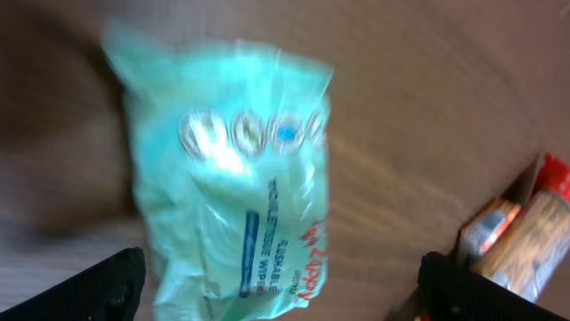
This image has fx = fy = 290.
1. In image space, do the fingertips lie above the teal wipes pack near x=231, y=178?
No.
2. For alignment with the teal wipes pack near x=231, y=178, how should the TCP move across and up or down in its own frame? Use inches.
0.7 in to the left / 0.8 in up.
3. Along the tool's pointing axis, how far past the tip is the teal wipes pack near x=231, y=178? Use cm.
2.1 cm.
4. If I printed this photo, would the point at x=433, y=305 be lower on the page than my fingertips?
Yes.
